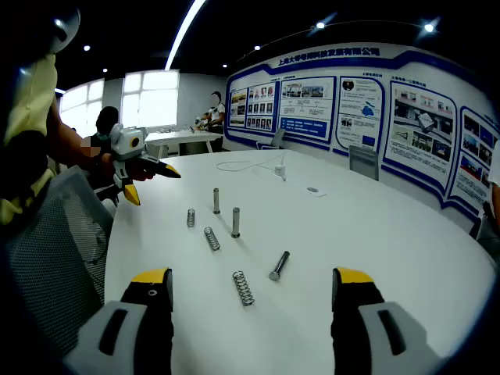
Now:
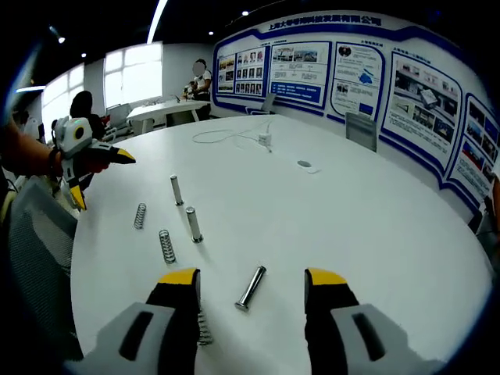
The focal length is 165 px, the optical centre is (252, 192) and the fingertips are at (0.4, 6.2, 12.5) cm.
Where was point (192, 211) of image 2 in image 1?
[237, 210]
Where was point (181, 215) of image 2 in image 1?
[219, 219]
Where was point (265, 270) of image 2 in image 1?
[289, 254]
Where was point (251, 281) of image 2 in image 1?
[280, 259]
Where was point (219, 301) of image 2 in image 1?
[256, 274]
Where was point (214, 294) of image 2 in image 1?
[252, 269]
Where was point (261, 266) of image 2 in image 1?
[286, 251]
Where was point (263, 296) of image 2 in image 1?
[289, 270]
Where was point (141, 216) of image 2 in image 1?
[192, 217]
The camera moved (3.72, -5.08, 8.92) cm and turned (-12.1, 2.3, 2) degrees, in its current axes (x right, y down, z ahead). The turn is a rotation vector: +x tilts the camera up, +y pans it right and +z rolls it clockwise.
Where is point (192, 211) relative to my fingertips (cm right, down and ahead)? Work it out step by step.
Match in image 1: (237, 210)
Lens distortion: too large to triangulate
Estimated depth ≈ 18.8 cm
Right of the camera ≈ -7.2 cm
Down from the camera ≈ 2.3 cm
From the fingertips = (right, down, depth) - fingertips = (-7.2, 2.3, 18.8) - (0.4, 6.2, 12.5) = (-7.6, -3.9, 6.3) cm
If I closed now, would that point be between the fingertips? no
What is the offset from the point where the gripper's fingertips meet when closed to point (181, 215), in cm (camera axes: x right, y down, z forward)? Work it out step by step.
Match in image 1: (219, 219)
Lens distortion: too large to triangulate
Estimated depth ≈ 26.0 cm
Right of the camera ≈ -12.1 cm
Down from the camera ≈ 3.9 cm
From the fingertips = (right, down, depth) - fingertips = (-12.1, 3.9, 26.0) - (0.4, 6.2, 12.5) = (-12.5, -2.3, 13.5) cm
If I closed now, would that point be between the fingertips? no
